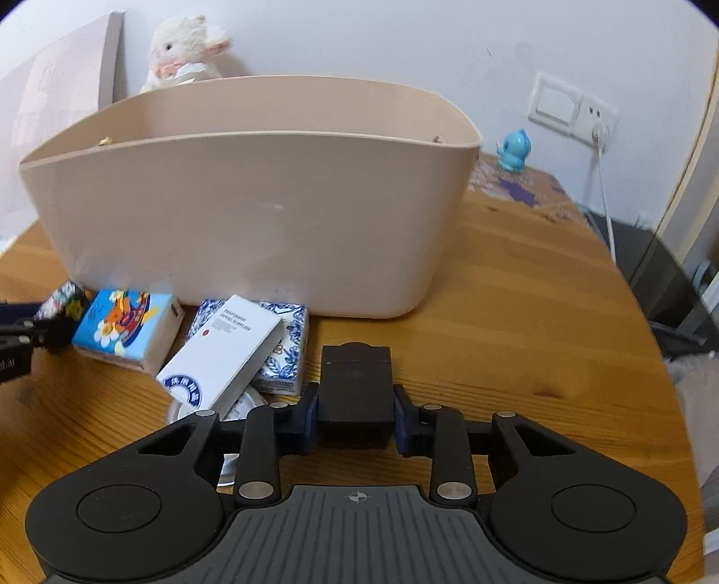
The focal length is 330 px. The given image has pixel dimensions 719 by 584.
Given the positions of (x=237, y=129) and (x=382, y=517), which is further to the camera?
(x=237, y=129)

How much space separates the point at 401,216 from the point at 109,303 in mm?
179

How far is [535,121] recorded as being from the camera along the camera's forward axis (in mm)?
435

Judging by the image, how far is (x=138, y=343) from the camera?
6.06 inches

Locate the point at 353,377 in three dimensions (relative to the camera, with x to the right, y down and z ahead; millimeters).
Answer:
(-1, 24, 132)

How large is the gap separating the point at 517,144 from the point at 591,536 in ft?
1.716

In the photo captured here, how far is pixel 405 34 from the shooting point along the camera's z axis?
379 mm

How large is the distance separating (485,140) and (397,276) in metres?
0.460

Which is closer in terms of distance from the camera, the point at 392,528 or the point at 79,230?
the point at 392,528

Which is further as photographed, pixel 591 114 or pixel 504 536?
pixel 591 114

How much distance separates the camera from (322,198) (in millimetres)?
132

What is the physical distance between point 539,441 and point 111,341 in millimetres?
202

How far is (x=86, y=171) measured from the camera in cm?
11.1

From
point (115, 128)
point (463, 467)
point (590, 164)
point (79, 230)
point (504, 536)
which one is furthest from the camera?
point (590, 164)

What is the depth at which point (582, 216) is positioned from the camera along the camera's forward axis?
1.261 ft

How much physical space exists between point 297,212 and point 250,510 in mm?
117

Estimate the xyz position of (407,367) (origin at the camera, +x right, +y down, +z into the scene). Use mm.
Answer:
(30, 29, 190)

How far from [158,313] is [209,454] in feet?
0.412

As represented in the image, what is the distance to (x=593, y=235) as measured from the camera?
0.351 meters

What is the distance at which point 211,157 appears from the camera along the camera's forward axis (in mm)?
114

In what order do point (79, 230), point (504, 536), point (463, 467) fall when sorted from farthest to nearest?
point (79, 230)
point (463, 467)
point (504, 536)

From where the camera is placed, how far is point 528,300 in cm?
24.2

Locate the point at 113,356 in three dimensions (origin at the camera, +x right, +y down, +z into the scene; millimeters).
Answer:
(-135, 22, 152)
